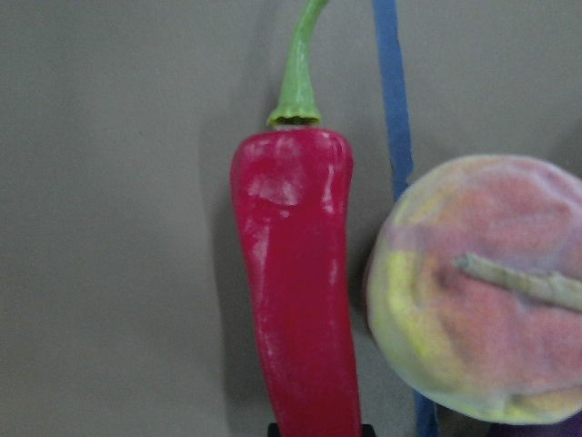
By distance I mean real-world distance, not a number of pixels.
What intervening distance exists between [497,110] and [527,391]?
0.115 metres

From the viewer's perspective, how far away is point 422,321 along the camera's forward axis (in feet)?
0.377

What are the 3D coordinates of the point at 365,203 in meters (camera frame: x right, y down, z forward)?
(0.030, -0.007, 0.172)

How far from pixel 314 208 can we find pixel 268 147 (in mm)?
24

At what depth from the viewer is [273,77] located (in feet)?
0.542

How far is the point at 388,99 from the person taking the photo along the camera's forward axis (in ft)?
0.561

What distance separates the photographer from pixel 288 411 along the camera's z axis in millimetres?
136

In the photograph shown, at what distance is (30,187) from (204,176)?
64 millimetres

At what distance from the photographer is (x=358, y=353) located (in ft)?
0.569

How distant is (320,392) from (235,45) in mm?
129

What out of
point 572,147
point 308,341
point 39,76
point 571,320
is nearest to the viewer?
point 571,320

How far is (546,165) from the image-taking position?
0.400 feet

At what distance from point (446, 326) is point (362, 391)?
7.6 cm

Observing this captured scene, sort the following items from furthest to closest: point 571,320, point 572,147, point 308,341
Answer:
point 572,147 > point 308,341 > point 571,320

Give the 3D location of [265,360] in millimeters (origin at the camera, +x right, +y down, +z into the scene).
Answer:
(-8, 45, 136)

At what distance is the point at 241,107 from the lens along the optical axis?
6.47 inches

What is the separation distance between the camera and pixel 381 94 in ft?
0.560

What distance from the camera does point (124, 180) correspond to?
16.1 centimetres

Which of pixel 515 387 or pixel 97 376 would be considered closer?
pixel 515 387

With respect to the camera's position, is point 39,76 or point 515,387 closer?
point 515,387

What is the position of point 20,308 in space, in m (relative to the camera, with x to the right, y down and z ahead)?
(-0.101, 0.033, 0.158)

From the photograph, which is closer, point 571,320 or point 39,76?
point 571,320

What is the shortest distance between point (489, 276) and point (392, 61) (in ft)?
0.329
